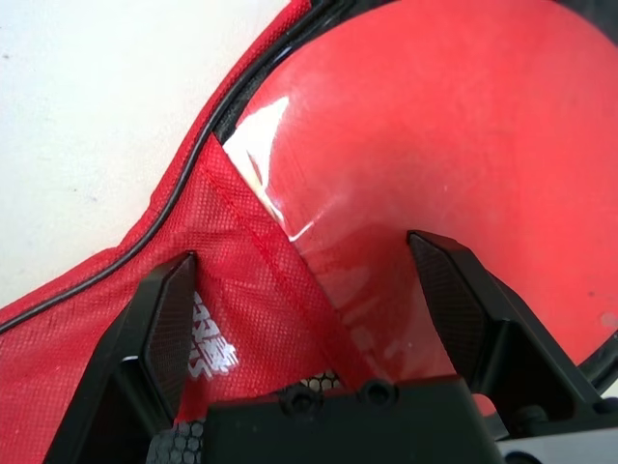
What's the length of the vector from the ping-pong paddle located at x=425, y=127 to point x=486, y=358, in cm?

8.0 cm

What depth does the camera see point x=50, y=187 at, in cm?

13.5 cm

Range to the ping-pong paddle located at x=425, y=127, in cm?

13.3 cm

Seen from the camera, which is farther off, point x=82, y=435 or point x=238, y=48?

Point x=238, y=48

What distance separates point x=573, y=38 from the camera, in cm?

13.7 cm

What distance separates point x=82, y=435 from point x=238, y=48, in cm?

12.2 cm

